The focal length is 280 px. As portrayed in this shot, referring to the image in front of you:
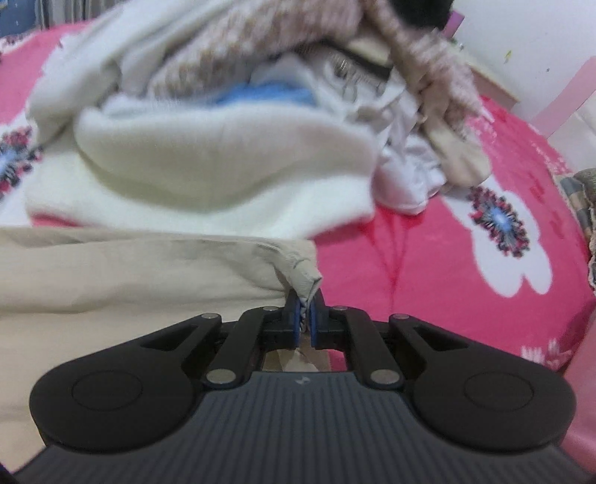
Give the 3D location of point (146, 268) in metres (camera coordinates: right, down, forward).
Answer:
(-0.083, 0.015, 0.128)

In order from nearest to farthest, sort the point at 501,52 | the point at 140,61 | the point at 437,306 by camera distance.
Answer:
the point at 140,61
the point at 437,306
the point at 501,52

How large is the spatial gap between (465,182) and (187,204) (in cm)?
29.1

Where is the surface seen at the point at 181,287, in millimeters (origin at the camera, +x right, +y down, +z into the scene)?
(-64, 24, 133)

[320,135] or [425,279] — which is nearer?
[320,135]

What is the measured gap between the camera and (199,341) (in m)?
0.073

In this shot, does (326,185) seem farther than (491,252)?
No

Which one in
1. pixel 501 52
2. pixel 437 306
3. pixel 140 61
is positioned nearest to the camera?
pixel 140 61

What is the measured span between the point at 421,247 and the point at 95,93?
0.294m

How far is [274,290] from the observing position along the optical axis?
0.480 ft

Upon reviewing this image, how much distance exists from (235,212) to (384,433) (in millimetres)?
151

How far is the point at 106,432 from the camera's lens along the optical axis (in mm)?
33

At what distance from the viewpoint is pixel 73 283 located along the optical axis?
11.0 cm

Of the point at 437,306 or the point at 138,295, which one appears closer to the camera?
the point at 138,295

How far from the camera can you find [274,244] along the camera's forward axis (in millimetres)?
141

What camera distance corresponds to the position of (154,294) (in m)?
0.128

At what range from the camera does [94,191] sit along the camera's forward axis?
13.8cm

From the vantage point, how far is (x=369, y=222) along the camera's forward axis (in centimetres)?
23.2

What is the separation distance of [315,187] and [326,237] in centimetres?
4.6

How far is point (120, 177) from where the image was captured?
141 mm

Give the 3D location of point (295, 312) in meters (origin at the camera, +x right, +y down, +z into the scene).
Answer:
(-0.003, 0.028, 0.106)

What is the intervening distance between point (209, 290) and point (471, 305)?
239mm

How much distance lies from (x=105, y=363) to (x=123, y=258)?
0.088 meters
